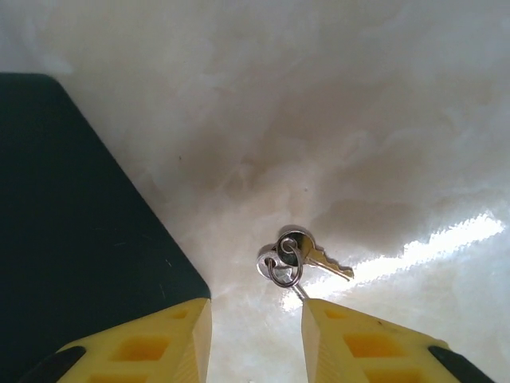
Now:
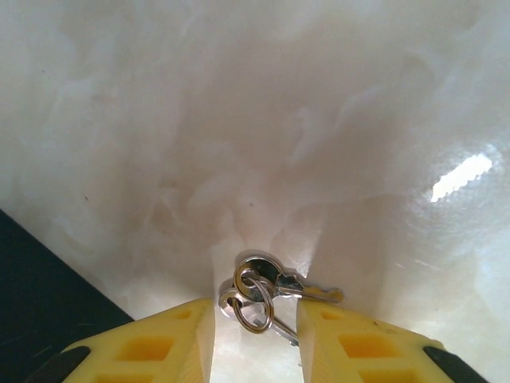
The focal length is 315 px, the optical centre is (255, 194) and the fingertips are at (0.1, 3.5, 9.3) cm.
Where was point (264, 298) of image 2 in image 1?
[298, 262]
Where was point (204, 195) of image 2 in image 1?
[273, 175]
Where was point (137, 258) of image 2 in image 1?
[203, 212]
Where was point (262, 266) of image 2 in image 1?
[301, 239]
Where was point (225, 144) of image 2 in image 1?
[300, 142]
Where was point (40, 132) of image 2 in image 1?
[164, 102]
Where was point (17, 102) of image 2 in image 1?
[156, 78]
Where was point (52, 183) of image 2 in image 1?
[158, 140]
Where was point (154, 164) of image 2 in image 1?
[242, 145]
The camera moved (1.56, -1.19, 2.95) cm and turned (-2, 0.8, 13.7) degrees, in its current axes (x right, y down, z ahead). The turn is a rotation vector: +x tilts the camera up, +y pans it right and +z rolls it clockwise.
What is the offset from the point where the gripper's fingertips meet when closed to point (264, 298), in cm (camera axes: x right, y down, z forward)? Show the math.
Match in image 1: (298, 262)
Lens distortion: small
Corrected for the turn = (298, 262) rotated by (2, -0.8, -13.7) degrees = (307, 239)
Parallax in y = 239 - 298 = -59 px
Pixels from centre = 239 - 194 = 45 px
Depth = (focal length × move down - pixels from centre × move ahead) / parallax = (315 × (-1.19) - 45 × 2.95) / (-59) = (-374.85 - 132.75) / (-59) = -507.6 / (-59) = 8.6 cm
Right of the camera = (x - centre x) × depth / focal length = (264 - 255) × 8.6 / 315 = 0.2 cm
Down from the camera = (y - centre y) × depth / focal length = (298 - 194) × 8.6 / 315 = 2.8 cm
Offset = (right, down, depth) - fingertips = (0.2, 2.8, 8.6) - (0.1, 3.5, 9.3) = (0.1, -0.7, -0.7) cm
Between the fingers? yes
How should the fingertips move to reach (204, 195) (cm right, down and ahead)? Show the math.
Match in image 1: (273, 175)
Lens distortion: small
Corrected for the turn = (273, 175) rotated by (2, -0.8, -13.7) degrees = (262, 161)
Parallax in x = 262 - 204 = 58 px
Pixels from centre = 262 - 255 = 7 px
Depth = (focal length × move right - pixels from centre × move ahead) / parallax = (315 × 1.56 - 7 × 2.95) / 58 = (491.4 - 20.65) / 58 = 470.75 / 58 = 8.1 cm
Right of the camera = (x - centre x) × depth / focal length = (204 - 255) × 8.1 / 315 = -1.3 cm
Down from the camera = (y - centre y) × depth / focal length = (195 - 194) × 8.1 / 315 = 0.0 cm
Offset = (right, down, depth) - fingertips = (-1.3, 0.0, 8.1) - (0.1, 3.5, 9.3) = (-1.4, -3.5, -1.2) cm
Between the fingers? no
